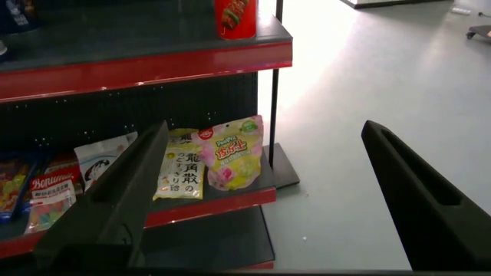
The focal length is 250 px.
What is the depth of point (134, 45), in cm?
39.1
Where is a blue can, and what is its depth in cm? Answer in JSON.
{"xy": [19, 21], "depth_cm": 44.3}
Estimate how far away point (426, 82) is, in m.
2.063
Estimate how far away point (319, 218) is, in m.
1.257
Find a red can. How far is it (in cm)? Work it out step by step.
Position in the image: (234, 31)
Edges: (216, 19), (256, 19)
Span in pixels = 256 - 216 = 40 px
Physical span ~ 6.1 cm
Depth = focal length * physical span / span in pixels = 250 * 6.1 / 40 = 38.1 cm
